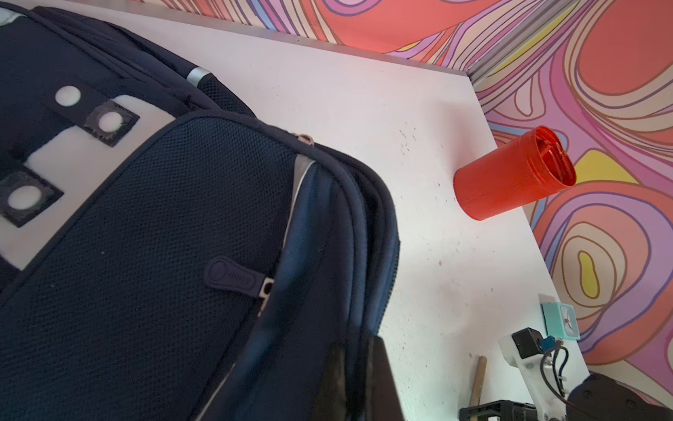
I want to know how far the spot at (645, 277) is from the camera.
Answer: about 50.2 centimetres
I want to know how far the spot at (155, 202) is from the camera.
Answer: about 18.5 centimetres
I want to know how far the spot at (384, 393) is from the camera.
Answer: about 6.8 centimetres
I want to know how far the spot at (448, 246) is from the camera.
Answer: about 46.8 centimetres
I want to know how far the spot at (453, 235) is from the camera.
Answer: about 48.2 centimetres
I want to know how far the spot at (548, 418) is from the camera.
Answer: about 30.2 centimetres
